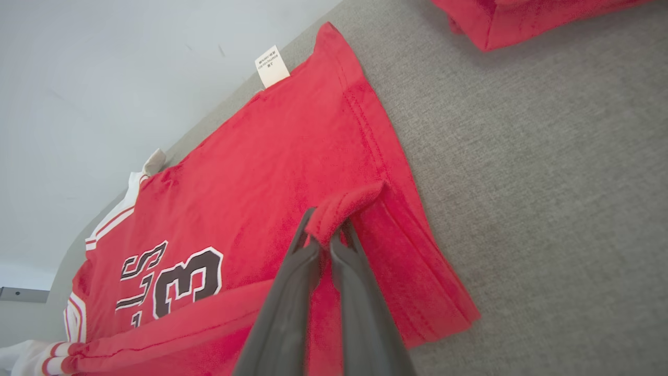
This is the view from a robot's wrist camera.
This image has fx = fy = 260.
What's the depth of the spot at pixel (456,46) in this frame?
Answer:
The camera is 15.3 centimetres from the spot at pixel (456,46).
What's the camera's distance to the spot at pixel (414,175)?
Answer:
The spot at pixel (414,175) sits about 13.6 centimetres away.
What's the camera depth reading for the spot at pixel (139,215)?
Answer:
It's 28.5 centimetres away.
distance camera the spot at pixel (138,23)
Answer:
Roughly 36.5 centimetres.
